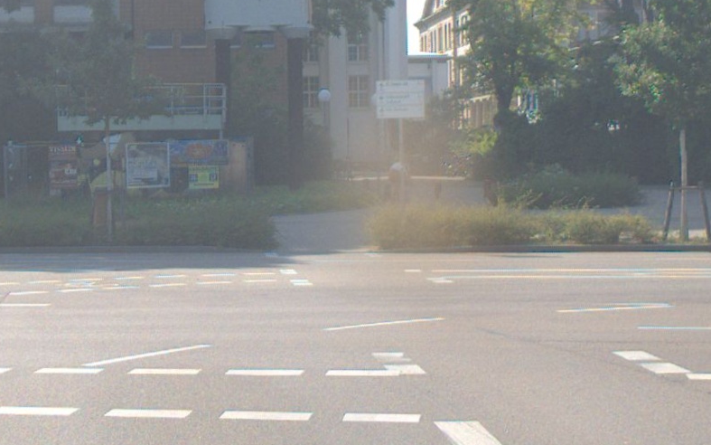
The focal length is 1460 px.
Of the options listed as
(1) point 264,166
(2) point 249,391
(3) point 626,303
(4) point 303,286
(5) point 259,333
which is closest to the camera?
(2) point 249,391

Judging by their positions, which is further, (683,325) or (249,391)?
(683,325)

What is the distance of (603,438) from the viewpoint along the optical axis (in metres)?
7.79

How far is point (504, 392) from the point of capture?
30.4 feet

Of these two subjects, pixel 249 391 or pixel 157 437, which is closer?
pixel 157 437

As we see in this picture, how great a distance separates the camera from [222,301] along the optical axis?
16.8 meters

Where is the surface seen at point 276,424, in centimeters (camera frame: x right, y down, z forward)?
(-45, 108, 825)

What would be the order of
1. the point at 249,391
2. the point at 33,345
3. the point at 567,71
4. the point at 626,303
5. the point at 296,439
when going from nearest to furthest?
1. the point at 296,439
2. the point at 249,391
3. the point at 33,345
4. the point at 626,303
5. the point at 567,71

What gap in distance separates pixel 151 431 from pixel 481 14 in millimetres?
60003

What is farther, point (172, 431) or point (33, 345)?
point (33, 345)

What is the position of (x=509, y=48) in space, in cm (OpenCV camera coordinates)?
(696, -756, 6677)

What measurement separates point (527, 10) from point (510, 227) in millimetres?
41756

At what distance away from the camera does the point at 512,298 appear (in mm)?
16859

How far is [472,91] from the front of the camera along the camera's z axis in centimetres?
7062

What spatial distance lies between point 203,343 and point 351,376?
8.27 ft

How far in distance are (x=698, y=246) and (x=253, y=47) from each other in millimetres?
30407

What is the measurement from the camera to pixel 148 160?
40.8 metres

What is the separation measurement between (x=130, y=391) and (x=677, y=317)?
6744mm

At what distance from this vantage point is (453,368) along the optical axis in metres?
10.2

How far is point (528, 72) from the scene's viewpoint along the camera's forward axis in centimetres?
6683

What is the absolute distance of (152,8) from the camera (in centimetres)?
6866

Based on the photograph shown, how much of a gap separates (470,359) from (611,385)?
1482 millimetres

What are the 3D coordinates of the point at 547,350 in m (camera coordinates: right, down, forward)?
(1.47, 0.93, 11.45)
